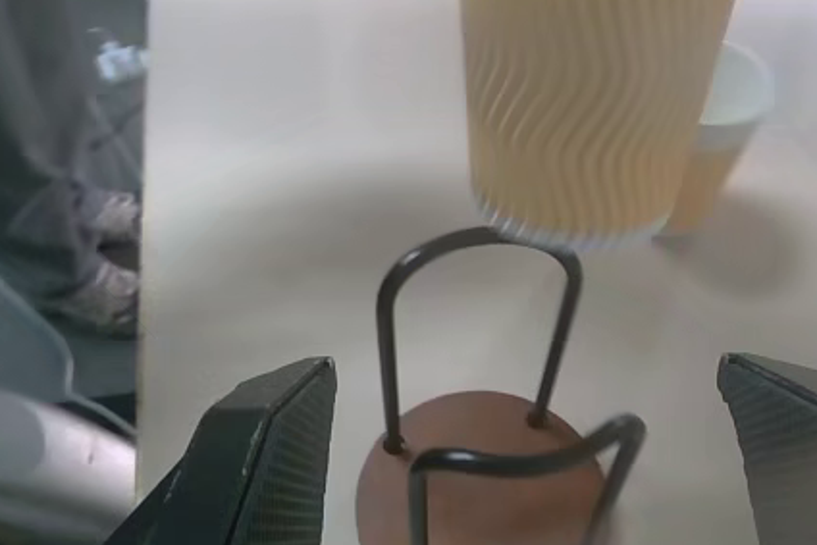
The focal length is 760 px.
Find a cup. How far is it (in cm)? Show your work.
Position in the image: (742, 89)
Endpoints: (700, 224), (753, 54)
Span in the image = sqrt((753 - 700)^2 + (224 - 54)^2) = 178 px
True span: about 8.9 cm
Distance from the camera = focal length * true span / span in the image = 760 * 8.9 / 178 = 38.0 cm
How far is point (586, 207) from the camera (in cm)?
18.1
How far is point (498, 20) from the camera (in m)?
0.159
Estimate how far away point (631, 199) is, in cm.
18.2
